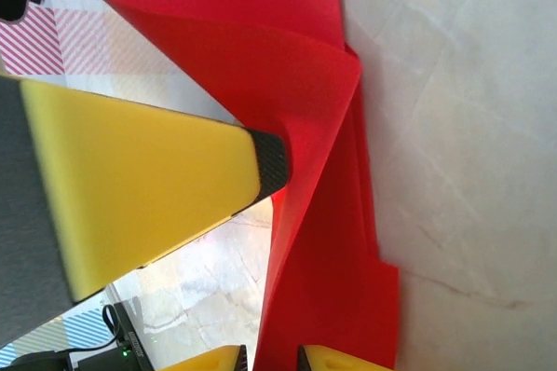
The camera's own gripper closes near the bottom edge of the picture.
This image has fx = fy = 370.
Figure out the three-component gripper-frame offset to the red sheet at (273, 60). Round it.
Right by 0.00 m, up by 0.07 m, forward by 0.03 m.
